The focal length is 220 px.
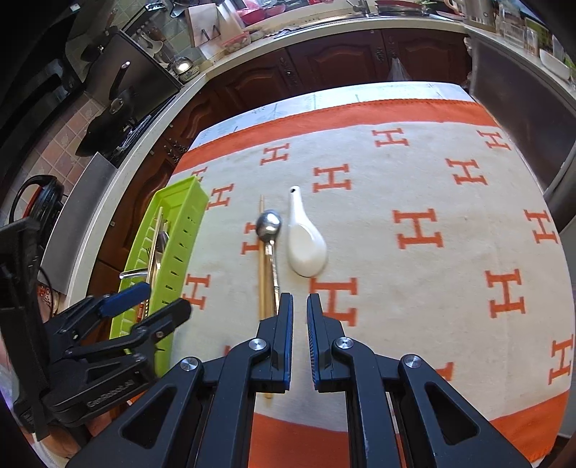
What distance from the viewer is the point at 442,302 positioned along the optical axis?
161mm

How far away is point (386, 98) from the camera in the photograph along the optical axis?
0.320m

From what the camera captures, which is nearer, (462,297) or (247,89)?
(462,297)

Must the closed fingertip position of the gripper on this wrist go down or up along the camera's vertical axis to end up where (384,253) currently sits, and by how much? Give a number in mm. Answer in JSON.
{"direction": "up", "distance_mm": 30}

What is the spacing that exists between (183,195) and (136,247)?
0.403 feet

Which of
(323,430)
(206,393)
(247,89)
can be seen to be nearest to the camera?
(206,393)

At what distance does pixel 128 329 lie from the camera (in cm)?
26.1

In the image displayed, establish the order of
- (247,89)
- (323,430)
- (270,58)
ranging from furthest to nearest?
(247,89) > (270,58) > (323,430)

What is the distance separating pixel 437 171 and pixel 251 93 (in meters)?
0.880

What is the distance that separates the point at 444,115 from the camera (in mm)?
252

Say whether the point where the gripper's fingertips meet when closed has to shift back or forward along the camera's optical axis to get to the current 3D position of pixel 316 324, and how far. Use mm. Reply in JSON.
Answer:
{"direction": "back", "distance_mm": 38}

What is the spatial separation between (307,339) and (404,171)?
0.216 m

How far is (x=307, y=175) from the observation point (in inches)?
11.11

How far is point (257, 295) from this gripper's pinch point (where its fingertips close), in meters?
0.110

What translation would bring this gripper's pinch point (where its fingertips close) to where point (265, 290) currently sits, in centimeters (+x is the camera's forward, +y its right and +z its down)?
(9.3, -3.4, 0.8)

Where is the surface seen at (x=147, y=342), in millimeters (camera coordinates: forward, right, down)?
(103, -92, 58)

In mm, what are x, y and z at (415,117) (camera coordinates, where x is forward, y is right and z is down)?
(268, 185, -204)

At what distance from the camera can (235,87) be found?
74.5 centimetres

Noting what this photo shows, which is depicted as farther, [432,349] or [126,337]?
[432,349]

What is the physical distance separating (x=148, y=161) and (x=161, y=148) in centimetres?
7.4

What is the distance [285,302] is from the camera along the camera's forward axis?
0.368 ft

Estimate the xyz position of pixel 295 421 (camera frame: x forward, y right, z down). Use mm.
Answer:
(156, -3, 159)

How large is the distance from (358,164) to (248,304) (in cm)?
21.4

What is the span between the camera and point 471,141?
0.215m

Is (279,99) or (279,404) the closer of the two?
(279,404)

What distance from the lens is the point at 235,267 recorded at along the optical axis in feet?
0.837

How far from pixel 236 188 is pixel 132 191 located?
1.201 ft
